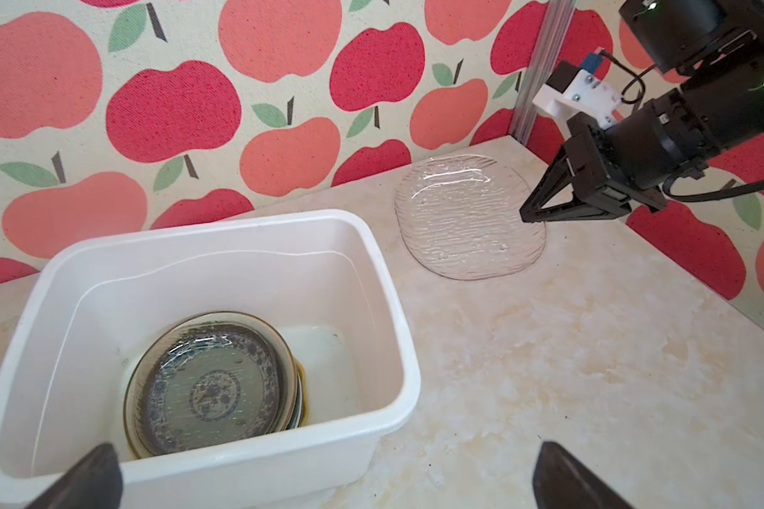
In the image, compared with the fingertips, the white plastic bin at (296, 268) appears higher.
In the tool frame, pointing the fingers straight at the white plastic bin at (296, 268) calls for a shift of 0.032 metres left and 0.188 metres down.
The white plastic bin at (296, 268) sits 0.414 metres from the gripper's fingertips.
